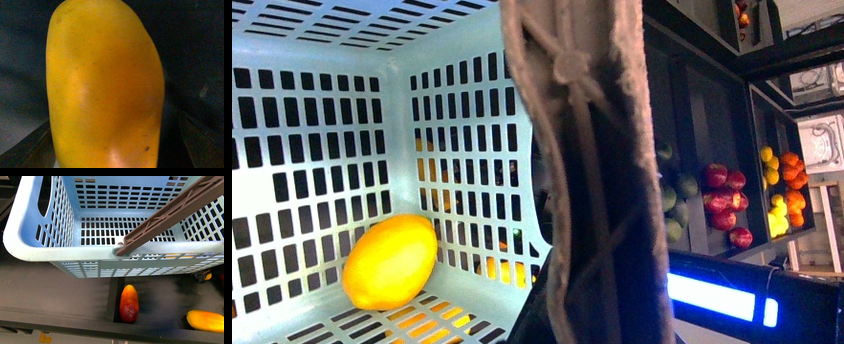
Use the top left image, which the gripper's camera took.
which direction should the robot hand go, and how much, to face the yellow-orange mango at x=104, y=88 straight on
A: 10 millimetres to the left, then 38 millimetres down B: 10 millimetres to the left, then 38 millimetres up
B
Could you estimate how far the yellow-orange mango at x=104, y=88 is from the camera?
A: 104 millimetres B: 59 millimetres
B
